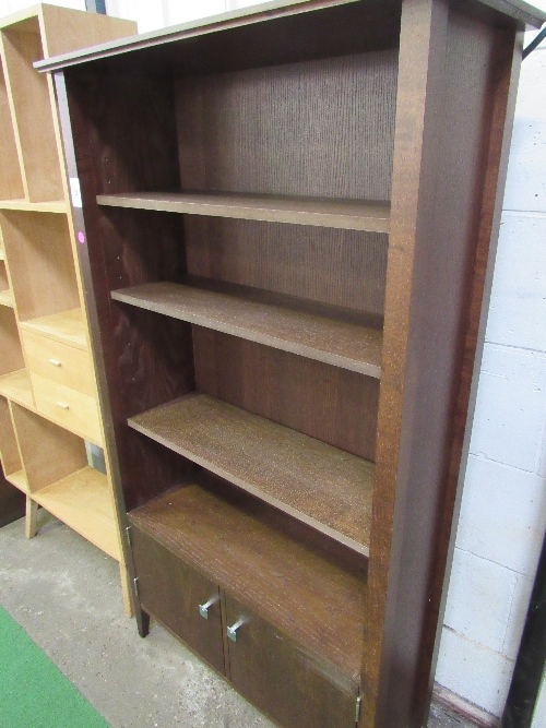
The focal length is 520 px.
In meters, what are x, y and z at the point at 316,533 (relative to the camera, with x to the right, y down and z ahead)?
(0.12, 0.49, 1.50)

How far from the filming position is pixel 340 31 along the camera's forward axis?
2.98ft

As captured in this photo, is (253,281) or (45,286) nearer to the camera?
(253,281)

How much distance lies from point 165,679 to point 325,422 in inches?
39.6

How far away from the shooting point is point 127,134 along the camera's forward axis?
1.37m

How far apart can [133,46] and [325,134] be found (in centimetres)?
43

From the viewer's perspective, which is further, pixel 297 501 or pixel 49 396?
pixel 49 396

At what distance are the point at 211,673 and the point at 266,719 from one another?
0.78 ft

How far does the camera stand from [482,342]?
3.60ft

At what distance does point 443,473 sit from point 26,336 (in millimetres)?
1481

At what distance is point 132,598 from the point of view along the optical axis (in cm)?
182

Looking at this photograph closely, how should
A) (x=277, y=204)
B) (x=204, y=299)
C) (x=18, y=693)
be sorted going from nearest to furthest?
(x=277, y=204) < (x=204, y=299) < (x=18, y=693)

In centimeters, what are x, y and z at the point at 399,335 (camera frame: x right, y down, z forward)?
(20, -4, 82)

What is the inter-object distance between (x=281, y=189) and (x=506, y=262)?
552 mm

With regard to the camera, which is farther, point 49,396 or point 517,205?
point 49,396

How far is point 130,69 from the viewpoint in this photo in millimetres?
1283

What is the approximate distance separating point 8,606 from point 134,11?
83.8 inches

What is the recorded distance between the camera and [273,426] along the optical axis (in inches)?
58.8

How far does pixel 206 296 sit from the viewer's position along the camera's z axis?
1.35 m

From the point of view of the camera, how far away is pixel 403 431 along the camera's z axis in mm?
880

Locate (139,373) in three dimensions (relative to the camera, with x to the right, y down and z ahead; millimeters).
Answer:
(-398, 29, 1558)

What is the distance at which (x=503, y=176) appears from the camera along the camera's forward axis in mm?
964

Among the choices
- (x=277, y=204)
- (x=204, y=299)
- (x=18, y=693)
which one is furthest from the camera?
(x=18, y=693)
